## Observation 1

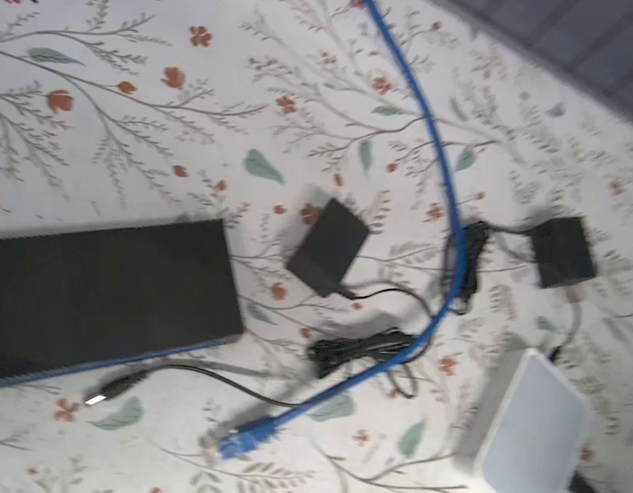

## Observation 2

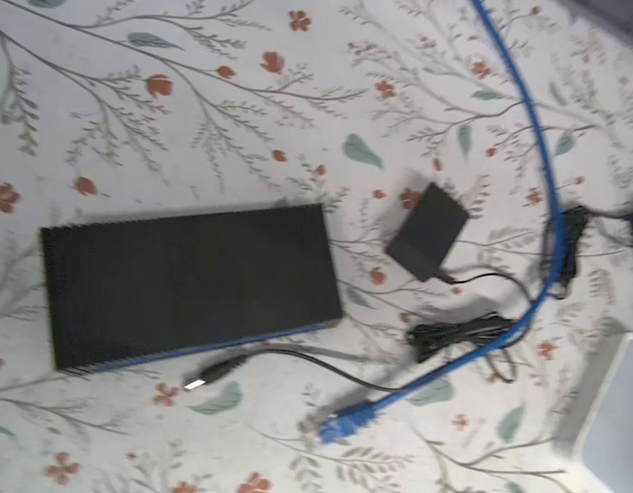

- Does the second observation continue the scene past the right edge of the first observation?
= no
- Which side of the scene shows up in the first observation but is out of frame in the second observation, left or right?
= right
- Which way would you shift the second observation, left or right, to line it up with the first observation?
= left
